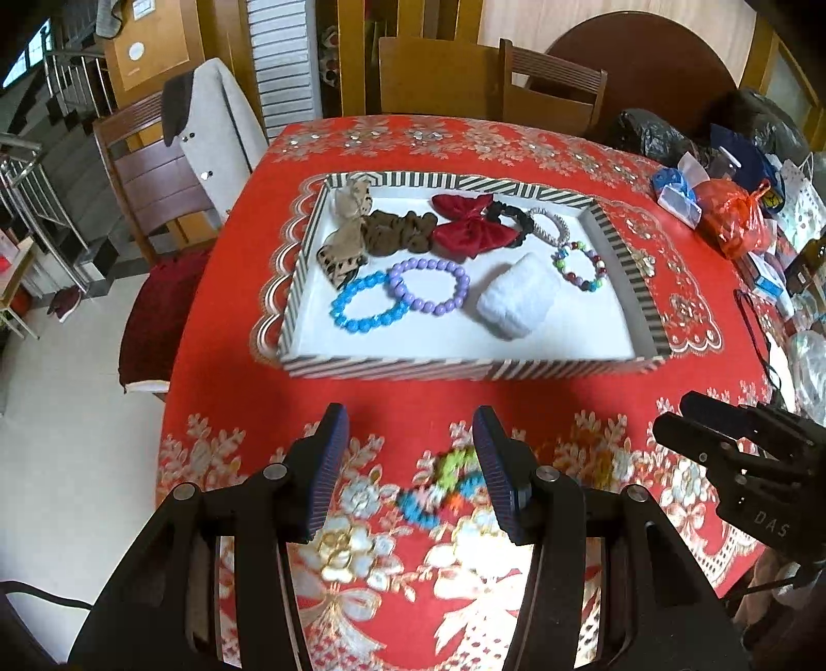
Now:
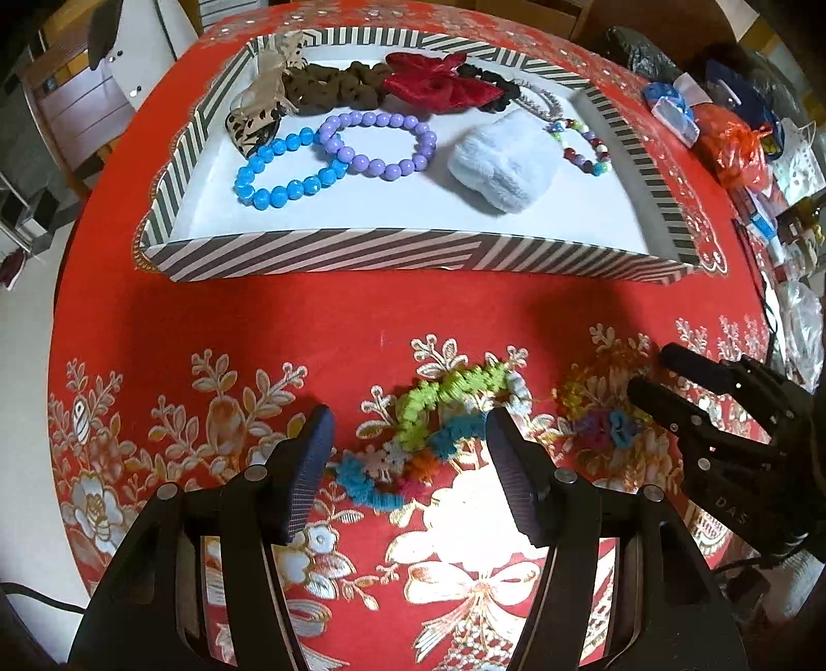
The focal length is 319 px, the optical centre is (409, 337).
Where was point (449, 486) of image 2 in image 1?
[470, 515]
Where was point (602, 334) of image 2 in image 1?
[585, 418]
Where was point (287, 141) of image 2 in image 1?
[366, 280]
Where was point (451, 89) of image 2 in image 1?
[481, 235]
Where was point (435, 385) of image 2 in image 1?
[463, 451]
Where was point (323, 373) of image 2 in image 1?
[394, 442]
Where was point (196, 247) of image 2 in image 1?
[319, 361]
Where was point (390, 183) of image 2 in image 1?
[438, 318]
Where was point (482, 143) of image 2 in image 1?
[498, 294]
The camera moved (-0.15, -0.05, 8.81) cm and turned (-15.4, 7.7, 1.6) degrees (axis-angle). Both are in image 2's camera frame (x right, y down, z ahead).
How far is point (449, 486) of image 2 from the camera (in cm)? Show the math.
Same point in image 1: (470, 515)
Lens distortion: too large to triangulate
Depth by eye ≈ 12.6 cm
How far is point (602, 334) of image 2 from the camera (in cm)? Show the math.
Same point in image 1: (585, 418)
Lens distortion: too large to triangulate
Depth by eye ≈ 16.1 cm
